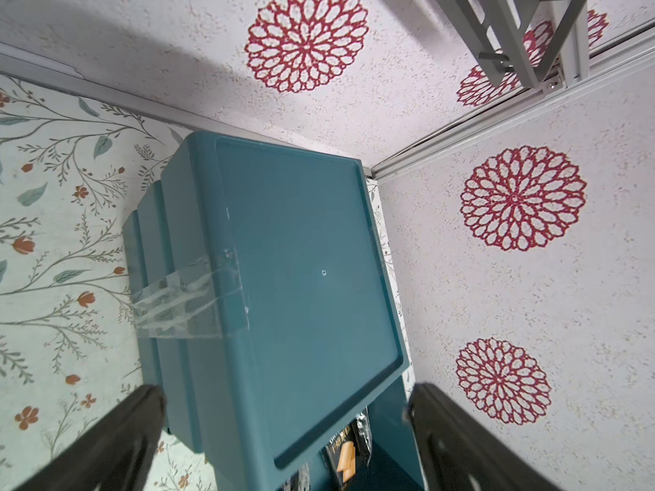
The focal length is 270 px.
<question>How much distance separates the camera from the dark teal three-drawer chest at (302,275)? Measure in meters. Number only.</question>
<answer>0.205</answer>
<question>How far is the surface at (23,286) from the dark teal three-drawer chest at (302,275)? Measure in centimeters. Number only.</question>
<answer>27.5</answer>
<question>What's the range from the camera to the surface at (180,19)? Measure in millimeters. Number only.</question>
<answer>297</answer>
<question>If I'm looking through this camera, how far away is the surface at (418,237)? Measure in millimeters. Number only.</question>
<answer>795</answer>
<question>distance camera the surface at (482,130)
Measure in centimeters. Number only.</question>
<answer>66.8</answer>
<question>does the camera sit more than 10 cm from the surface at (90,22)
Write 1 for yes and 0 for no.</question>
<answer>1</answer>
